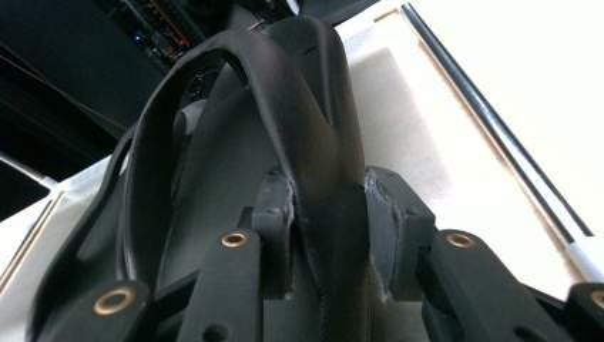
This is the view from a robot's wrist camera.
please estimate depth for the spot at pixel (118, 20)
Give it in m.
1.508m
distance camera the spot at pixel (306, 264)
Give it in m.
0.082m
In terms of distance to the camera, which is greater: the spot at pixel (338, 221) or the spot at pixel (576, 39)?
The spot at pixel (576, 39)
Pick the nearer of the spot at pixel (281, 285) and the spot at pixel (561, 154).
The spot at pixel (281, 285)
